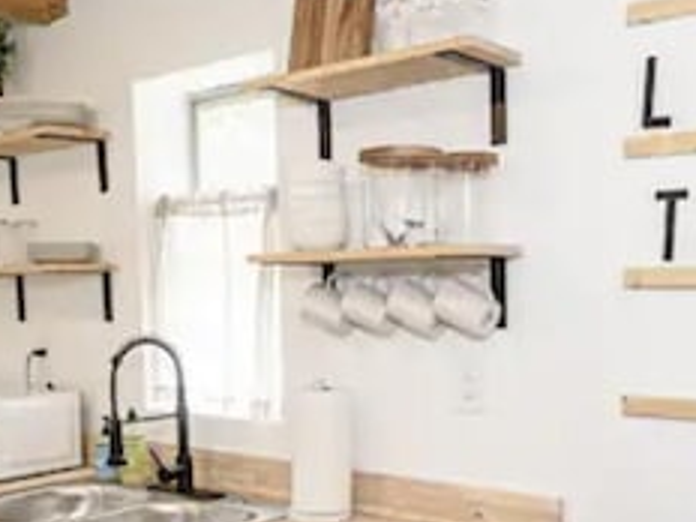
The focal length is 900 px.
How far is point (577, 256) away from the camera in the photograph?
188 cm

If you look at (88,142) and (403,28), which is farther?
(88,142)

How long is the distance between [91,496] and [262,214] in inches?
37.6

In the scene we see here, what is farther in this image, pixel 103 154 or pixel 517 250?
pixel 103 154

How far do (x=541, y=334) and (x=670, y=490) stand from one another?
42 cm

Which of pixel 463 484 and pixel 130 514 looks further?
pixel 130 514

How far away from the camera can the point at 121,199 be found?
289 cm

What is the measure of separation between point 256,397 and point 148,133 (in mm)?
879

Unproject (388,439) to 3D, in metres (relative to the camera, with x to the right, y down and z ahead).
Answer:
(0.10, 0.44, 2.19)

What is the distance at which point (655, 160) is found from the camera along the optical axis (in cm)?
178

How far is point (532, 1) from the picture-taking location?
6.47ft

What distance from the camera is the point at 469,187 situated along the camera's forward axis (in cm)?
205

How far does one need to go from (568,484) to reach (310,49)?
1195 millimetres

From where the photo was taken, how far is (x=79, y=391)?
2.98 metres

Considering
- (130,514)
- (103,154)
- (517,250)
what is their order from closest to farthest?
(517,250), (130,514), (103,154)

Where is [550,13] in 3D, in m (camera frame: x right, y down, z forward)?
(0.43, -0.51, 1.94)

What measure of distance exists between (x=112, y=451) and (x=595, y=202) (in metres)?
1.64

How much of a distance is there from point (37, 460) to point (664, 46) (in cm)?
211

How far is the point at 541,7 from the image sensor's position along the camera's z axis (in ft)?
6.42

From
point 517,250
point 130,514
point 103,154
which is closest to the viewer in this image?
point 517,250

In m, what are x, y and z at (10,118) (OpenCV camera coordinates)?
(-1.03, -0.42, 2.94)

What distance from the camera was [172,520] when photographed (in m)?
2.41

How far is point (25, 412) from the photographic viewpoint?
9.02 feet
